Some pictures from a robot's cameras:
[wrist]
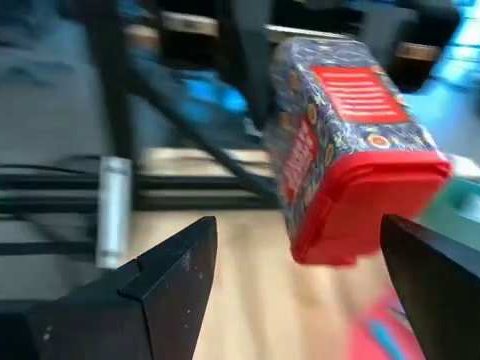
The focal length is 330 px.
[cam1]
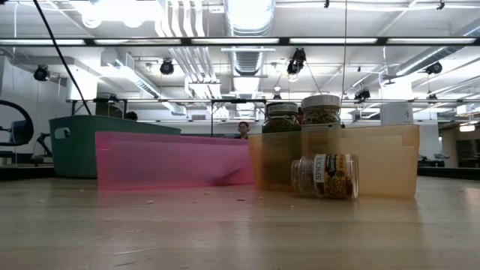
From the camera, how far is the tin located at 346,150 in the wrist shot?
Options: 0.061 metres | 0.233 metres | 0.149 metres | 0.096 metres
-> 0.096 metres
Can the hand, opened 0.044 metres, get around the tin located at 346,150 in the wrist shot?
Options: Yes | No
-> No
